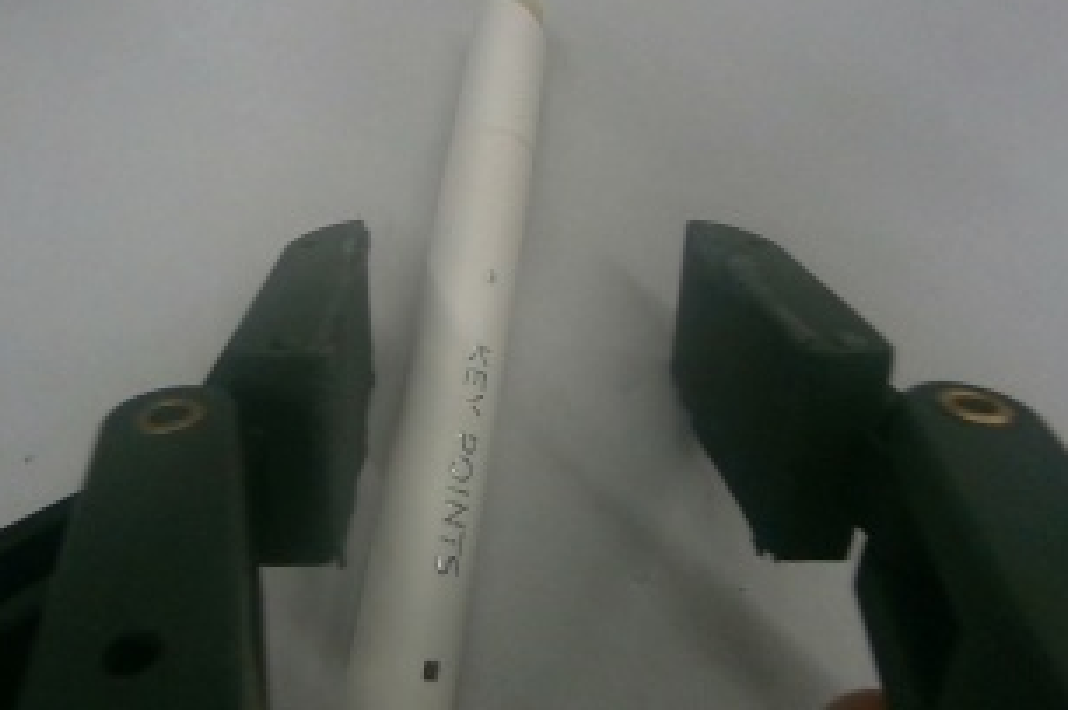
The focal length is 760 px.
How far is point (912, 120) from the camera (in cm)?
12.6
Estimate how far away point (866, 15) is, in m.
0.135
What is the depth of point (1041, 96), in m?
0.128
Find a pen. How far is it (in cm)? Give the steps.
Position in the image: (477, 344)
Endpoints: (417, 352), (504, 365)
Span in the image = √((504 − 417)² + (365 − 352)²) = 88 px
Physical span ≈ 1.1 cm
Depth = focal length × physical span ÷ span in the image = 760 × 1.1 ÷ 88 = 9.5 cm
